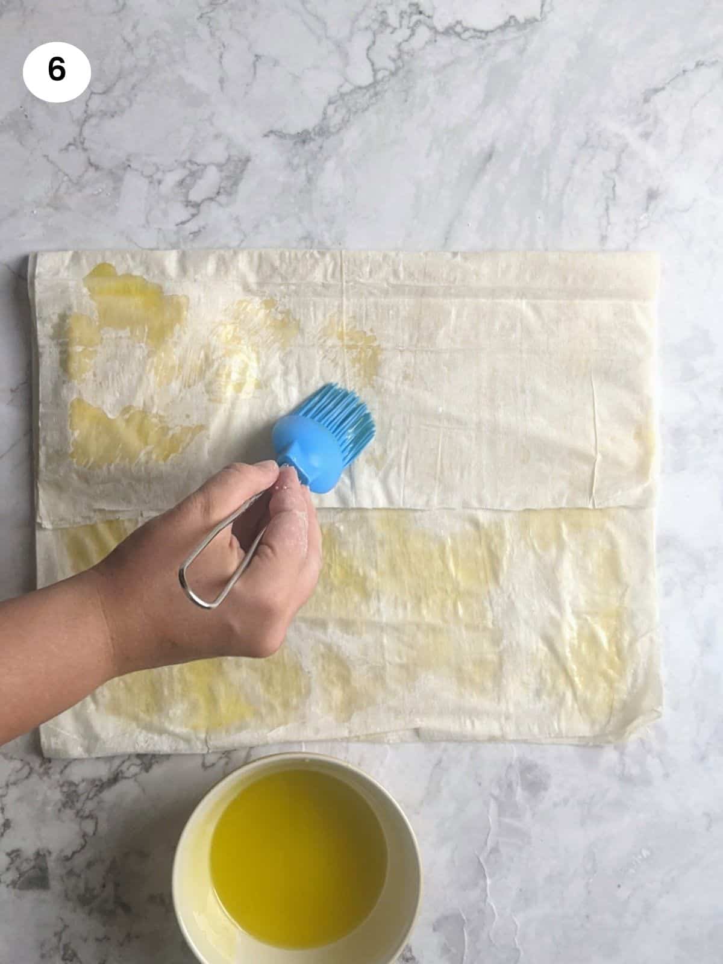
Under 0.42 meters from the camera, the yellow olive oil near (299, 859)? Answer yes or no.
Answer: No
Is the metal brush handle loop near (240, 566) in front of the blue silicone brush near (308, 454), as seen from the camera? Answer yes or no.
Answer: Yes
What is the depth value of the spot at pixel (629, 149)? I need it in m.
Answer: 0.791
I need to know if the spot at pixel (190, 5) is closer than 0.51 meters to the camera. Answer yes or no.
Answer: No
